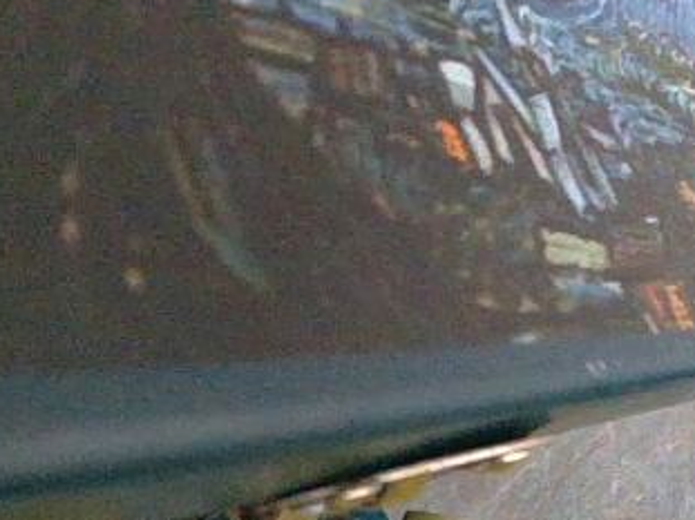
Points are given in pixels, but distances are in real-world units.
Operator: dist the spot at pixel x=539, y=99 to the spot at pixel x=582, y=12?
Robot: 18 mm
Operator: which is deeper the spot at pixel x=398, y=50 or the spot at pixel x=593, y=32
Robot: the spot at pixel x=593, y=32
Operator: Find the distance between the spot at pixel x=535, y=7 and the spot at pixel x=398, y=50.
Robot: 22 mm
Operator: Camera distance of the spot at pixel x=582, y=12?
Robot: 87 mm
